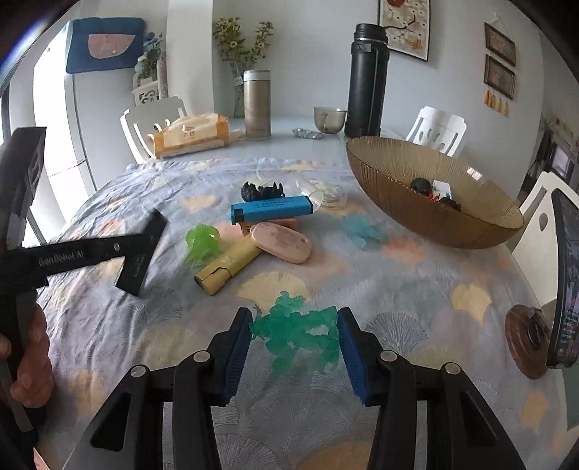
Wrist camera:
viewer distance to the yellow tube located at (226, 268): 18 centimeters.
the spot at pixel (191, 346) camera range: 14 centimeters.
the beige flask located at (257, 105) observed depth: 46 centimeters.
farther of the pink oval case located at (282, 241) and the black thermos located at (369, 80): The black thermos.
